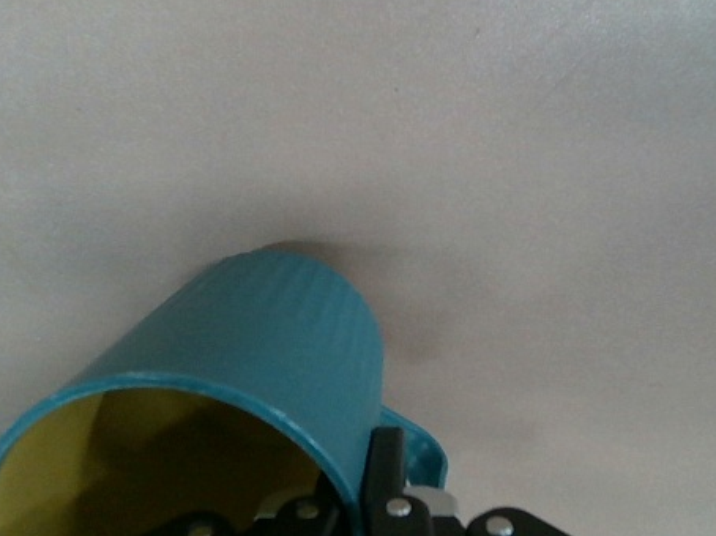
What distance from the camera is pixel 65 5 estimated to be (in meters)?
0.197

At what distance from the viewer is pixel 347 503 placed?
0.125 m

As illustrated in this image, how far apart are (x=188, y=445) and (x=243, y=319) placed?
2.99 inches

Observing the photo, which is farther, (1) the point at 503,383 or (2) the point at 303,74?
(1) the point at 503,383

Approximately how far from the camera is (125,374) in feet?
0.403

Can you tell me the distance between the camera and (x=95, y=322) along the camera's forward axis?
22.7 centimetres

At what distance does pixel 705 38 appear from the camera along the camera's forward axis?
182mm

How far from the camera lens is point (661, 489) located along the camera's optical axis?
223 millimetres

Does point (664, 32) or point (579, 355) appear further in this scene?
point (579, 355)

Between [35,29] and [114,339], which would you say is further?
[114,339]

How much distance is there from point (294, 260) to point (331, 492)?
0.284 feet

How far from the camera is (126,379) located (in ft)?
0.402

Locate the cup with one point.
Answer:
(265, 344)

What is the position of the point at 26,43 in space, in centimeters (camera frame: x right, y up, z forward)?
(-10.7, 7.3, 20.2)

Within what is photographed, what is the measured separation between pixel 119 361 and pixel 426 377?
4.58 inches

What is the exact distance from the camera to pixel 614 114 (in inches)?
7.47

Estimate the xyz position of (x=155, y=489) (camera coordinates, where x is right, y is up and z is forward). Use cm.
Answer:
(-5.9, -6.5, 18.7)

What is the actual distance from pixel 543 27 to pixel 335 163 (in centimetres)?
7.9
